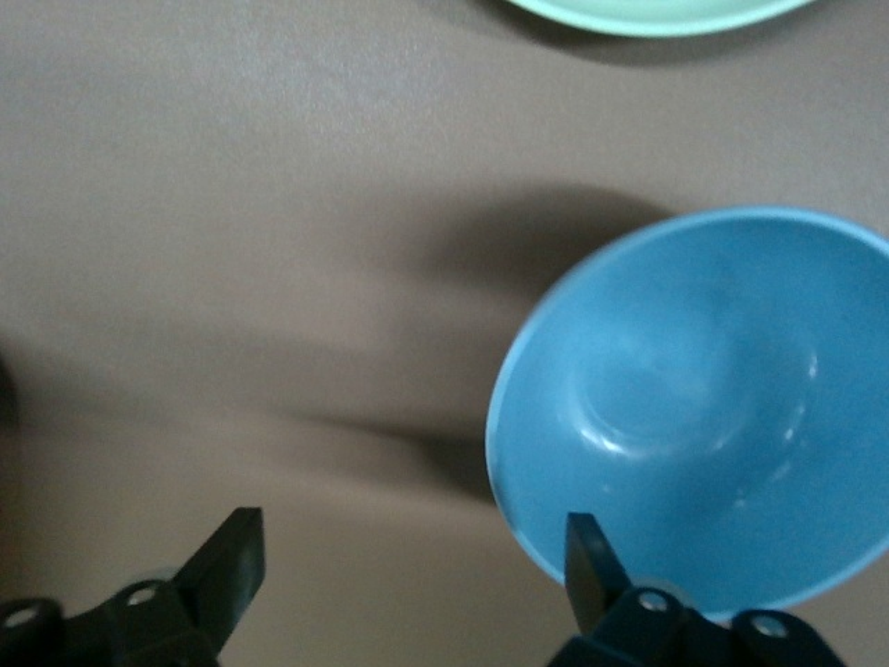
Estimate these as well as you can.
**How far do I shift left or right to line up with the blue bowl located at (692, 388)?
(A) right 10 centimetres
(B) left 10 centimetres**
(A) right 10 centimetres

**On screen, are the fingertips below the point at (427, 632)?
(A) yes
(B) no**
(B) no

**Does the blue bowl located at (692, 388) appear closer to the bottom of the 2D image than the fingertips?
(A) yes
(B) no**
(B) no

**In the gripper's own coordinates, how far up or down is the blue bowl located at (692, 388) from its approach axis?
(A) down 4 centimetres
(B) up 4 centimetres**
(B) up 4 centimetres

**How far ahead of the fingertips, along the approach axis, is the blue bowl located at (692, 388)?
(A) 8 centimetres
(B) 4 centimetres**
(B) 4 centimetres

